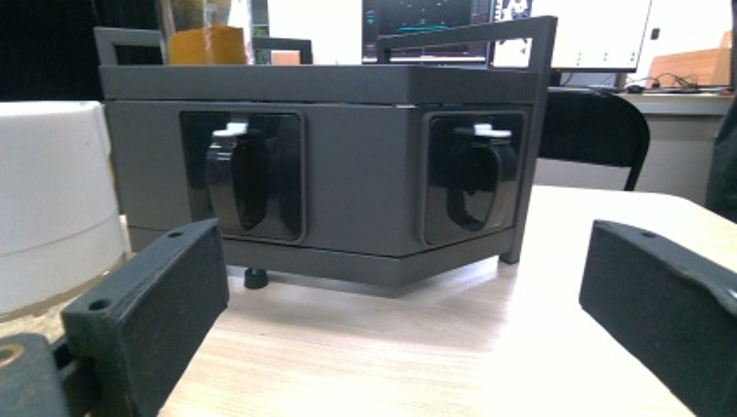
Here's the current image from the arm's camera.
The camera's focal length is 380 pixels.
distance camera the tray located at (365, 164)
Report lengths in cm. Maybe 20.7 cm.
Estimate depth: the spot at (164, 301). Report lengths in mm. The depth is 69 mm.
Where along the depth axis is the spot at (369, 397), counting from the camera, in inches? The camera is 6.4 in from the spot at (369, 397).
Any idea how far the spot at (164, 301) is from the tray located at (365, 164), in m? About 0.148 m, straight-line.
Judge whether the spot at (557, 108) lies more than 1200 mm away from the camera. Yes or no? No
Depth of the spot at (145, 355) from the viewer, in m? Estimated at 0.063 m.
